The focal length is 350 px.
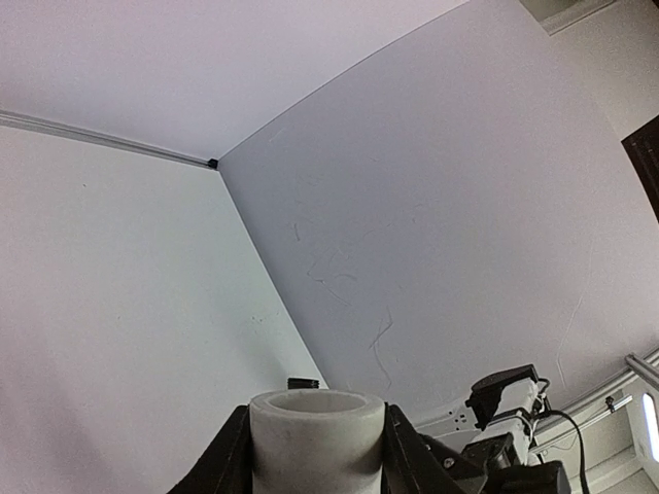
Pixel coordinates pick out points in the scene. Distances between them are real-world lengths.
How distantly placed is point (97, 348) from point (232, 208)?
574 mm

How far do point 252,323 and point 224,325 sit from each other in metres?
0.095

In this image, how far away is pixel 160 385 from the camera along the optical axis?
435mm

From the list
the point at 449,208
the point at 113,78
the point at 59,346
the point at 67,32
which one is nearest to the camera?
the point at 59,346

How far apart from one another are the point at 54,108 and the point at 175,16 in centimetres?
26.2

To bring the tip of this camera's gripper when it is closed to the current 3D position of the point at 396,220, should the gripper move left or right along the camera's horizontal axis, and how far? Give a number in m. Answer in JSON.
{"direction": "right", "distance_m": 0.182}

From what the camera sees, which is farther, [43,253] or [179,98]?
[179,98]

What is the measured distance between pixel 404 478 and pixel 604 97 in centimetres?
158.4

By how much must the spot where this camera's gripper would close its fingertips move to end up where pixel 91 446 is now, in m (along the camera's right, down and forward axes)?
(-0.263, 0.183, 0.200)

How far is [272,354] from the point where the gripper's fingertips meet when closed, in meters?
0.668

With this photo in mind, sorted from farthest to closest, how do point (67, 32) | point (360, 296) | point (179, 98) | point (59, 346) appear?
point (360, 296)
point (179, 98)
point (67, 32)
point (59, 346)

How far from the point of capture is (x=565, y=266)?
2.256 ft

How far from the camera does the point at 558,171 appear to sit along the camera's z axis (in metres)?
0.688

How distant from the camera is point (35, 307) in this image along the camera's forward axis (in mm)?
321

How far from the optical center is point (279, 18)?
574 mm

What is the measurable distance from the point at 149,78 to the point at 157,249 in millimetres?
314

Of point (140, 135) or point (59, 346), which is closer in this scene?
point (59, 346)

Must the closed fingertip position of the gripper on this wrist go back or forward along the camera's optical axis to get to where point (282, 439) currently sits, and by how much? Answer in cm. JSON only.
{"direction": "back", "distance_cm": 2.2}

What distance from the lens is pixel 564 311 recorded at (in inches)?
27.09

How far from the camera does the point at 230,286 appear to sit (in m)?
0.720

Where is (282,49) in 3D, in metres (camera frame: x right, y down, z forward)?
(-0.081, -0.405, 0.668)

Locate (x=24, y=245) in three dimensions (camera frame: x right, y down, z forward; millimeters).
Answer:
(-380, 6, 338)

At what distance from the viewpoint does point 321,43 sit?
2.322ft

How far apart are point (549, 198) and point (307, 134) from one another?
62.8cm

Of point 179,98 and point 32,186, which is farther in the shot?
point 179,98

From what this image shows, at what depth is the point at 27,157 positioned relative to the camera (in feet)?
1.271

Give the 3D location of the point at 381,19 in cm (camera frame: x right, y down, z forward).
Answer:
(14.3, -52.3, 70.8)
